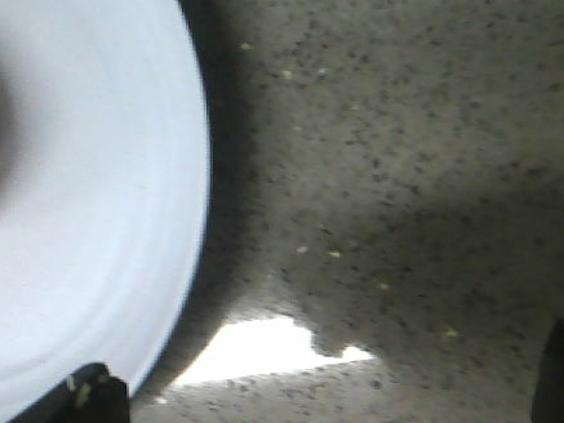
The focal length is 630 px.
Please tell me whether the spot at <12, 346> or the spot at <549, 265> is farther from the camera.
spot at <12, 346>
what's the real distance the spot at <394, 35> to the spot at <549, 265>
[meters]
0.087
Please tell me the depth of the spot at <461, 62> as seen from the camera. [meters]
0.199
What's the range from the camera to the spot at <422, 40> in meters?
0.202
Is the spot at <394, 35> more than 0.4 meters from where the picture was taken? Write 1 for yes and 0 for no.
0
How much distance separates the camera from the spot at <128, 332> in meters?
0.211
So how far away from us is the spot at <320, 404> in this picture in meters?
0.208
